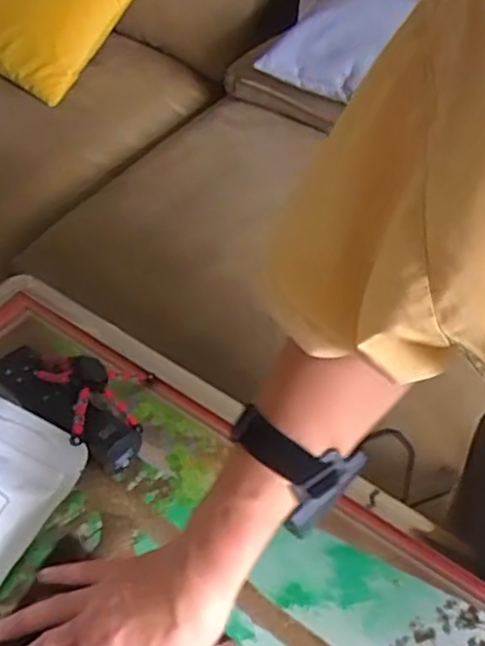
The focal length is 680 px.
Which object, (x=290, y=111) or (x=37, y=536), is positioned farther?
(x=290, y=111)

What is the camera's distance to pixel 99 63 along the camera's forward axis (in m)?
1.678

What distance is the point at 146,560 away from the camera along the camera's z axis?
42.8cm

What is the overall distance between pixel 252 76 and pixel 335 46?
21.6 cm

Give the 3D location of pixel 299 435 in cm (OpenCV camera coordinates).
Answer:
(3.2, 6.4, 39.1)

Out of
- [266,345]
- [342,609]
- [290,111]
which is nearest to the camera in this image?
[342,609]

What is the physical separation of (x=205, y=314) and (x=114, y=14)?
102.7 centimetres

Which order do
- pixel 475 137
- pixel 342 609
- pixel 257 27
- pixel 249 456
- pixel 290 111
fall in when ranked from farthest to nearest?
pixel 257 27 → pixel 290 111 → pixel 342 609 → pixel 249 456 → pixel 475 137

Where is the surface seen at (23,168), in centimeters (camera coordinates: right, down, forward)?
(-47.7, -33.7, 144.1)

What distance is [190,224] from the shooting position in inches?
49.17

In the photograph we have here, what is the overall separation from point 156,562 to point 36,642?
0.089 metres

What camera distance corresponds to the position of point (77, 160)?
1510mm

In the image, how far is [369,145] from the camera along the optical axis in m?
0.309

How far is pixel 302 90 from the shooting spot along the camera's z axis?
1.385 meters

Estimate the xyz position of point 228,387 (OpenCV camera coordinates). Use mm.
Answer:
(-22, 96, 1019)

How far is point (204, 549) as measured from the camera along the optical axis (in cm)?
39.1

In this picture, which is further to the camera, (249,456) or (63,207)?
(63,207)

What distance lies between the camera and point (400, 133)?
11.58 inches

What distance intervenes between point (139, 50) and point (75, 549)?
1.544 metres

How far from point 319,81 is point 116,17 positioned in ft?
2.210

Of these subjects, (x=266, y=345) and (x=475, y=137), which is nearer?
(x=475, y=137)

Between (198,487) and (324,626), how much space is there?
137 mm

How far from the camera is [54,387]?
56.3 cm
